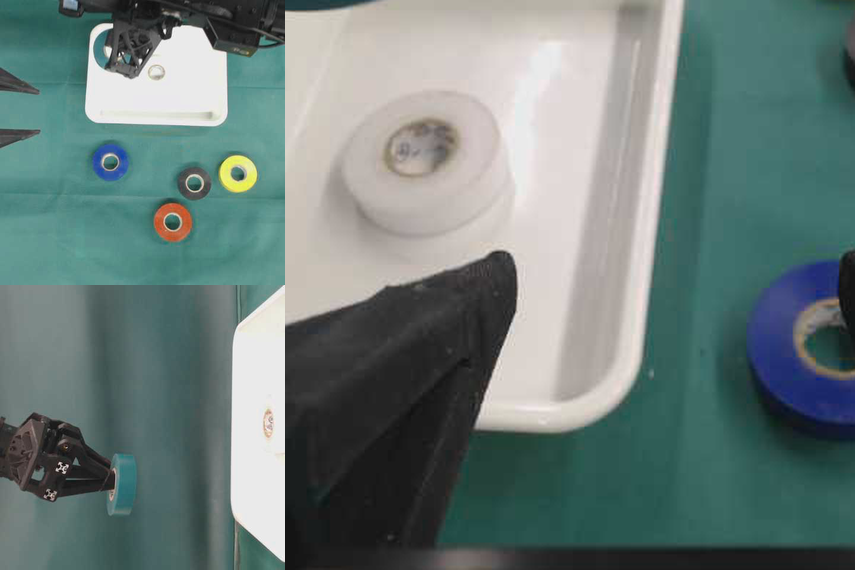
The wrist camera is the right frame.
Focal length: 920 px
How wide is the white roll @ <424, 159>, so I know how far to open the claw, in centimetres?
7.5 cm
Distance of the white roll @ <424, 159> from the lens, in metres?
0.450 m
